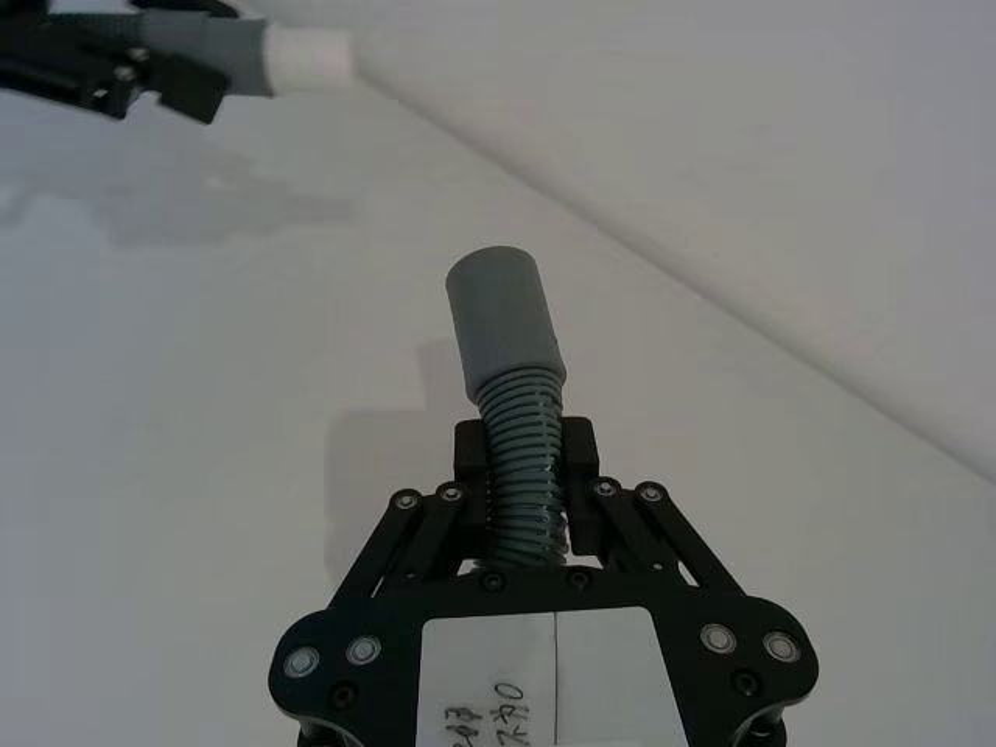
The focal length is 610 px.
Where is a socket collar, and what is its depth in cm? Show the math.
Location: (503, 321)
Opposite edges: (455, 329), (548, 310)
Apparent size = sqrt((548 - 455)**2 + (329 - 310)**2) = 95 px
Real size ~ 2.7 cm
Depth = focal length * real size / apparent size = 610 * 2.7 / 95 = 17.3 cm
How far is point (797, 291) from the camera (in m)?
0.351
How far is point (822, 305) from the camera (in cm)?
35.0
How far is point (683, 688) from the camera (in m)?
0.096
